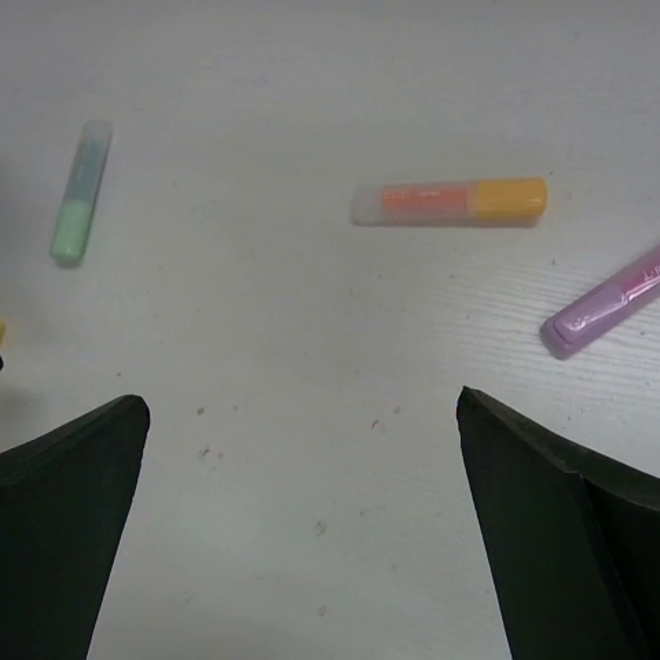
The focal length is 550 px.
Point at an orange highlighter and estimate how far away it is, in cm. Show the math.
Pixel: (490, 202)
Edges: (352, 209), (545, 200)
Size in pixels = √((545 − 352)² + (209 − 200)²) = 193 px
Actual size ≈ 12.1 cm
Depth = focal length × actual size / size in pixels = 550 × 12.1 / 193 = 34.5 cm
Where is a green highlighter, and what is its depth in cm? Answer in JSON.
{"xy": [77, 206], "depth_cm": 40.9}
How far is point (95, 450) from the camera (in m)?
0.116
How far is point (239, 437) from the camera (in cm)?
34.8
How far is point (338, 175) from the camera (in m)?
0.375
